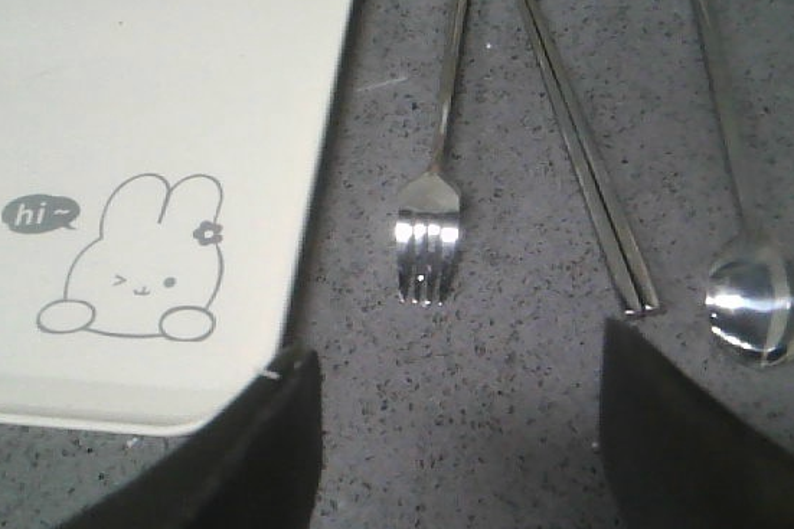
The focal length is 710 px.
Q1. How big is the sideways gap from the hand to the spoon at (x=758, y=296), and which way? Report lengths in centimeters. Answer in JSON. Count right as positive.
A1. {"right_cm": 10.8}

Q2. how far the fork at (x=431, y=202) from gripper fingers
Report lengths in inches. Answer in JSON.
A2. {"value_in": 6.8}

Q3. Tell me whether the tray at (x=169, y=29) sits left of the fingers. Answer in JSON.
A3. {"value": true}

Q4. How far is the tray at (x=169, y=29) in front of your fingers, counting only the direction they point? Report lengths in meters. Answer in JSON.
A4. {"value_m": 0.248}

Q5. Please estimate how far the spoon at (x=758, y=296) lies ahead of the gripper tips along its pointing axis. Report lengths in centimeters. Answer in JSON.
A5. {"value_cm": 13.3}

